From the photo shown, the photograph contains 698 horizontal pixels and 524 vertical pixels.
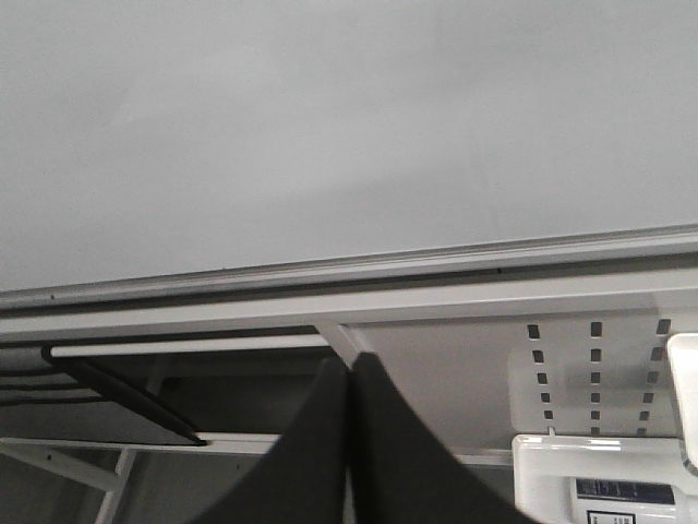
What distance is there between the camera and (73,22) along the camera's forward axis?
0.707 feet

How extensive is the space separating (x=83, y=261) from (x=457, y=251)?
0.817 feet

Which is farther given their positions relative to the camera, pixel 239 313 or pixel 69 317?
pixel 69 317

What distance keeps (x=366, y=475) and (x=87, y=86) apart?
8.98 inches

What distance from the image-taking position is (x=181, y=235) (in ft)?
1.063

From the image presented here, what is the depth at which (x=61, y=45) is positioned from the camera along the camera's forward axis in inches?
8.86

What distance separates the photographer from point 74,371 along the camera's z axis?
0.553 metres

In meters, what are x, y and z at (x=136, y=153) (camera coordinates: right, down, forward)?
(-0.109, -0.049, 0.271)

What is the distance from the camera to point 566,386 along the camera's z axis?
458mm

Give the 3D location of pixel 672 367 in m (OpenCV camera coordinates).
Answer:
(0.211, 0.077, 0.357)

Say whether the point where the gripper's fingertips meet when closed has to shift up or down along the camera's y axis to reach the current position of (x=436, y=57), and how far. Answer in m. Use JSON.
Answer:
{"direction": "up", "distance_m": 0.108}

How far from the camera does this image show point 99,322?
0.440 metres

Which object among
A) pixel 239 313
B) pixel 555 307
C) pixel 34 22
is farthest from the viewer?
pixel 239 313

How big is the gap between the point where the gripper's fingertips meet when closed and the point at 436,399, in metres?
0.418

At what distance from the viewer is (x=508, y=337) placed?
0.398m

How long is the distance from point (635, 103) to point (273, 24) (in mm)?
148

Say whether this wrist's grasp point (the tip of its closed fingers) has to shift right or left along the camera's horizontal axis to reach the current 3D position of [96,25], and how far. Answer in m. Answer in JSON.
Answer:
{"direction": "left", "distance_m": 0.103}

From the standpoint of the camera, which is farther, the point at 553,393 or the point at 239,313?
the point at 553,393

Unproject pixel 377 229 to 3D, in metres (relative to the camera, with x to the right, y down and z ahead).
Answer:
(0.014, -0.012, 0.299)

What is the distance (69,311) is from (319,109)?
326 mm

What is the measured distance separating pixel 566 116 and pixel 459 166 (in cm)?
5.1

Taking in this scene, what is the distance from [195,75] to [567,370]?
1.169ft

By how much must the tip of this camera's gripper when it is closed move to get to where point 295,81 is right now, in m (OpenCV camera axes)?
(-0.025, -0.103, 0.109)

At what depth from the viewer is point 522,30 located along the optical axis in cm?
19.9

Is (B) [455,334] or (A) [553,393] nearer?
(B) [455,334]

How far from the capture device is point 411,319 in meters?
0.364

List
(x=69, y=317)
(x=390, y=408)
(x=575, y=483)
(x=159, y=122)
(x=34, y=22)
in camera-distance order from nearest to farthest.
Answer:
(x=390, y=408) < (x=34, y=22) < (x=159, y=122) < (x=69, y=317) < (x=575, y=483)
